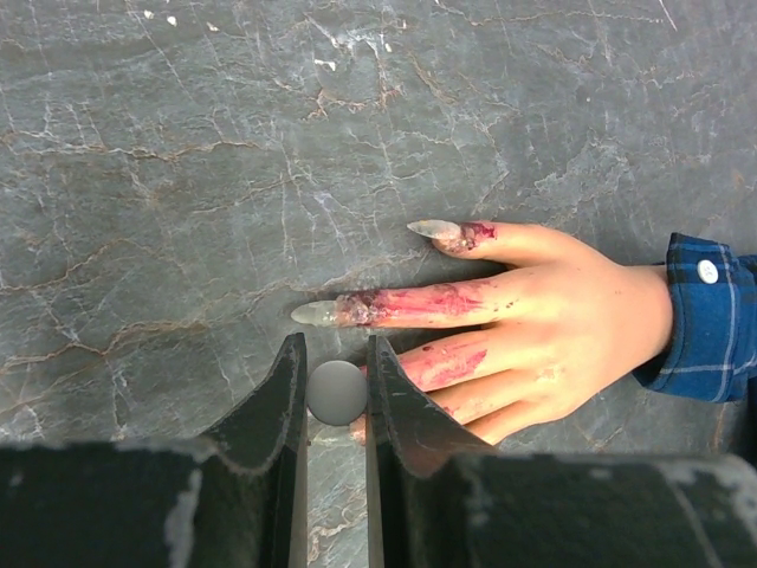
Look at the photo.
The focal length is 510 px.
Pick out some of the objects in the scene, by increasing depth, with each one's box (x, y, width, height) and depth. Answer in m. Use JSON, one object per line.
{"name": "beige black plastic object", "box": [306, 360, 62, 66], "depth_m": 0.124}
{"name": "fake rubber hand", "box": [292, 221, 381, 223], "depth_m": 0.210}

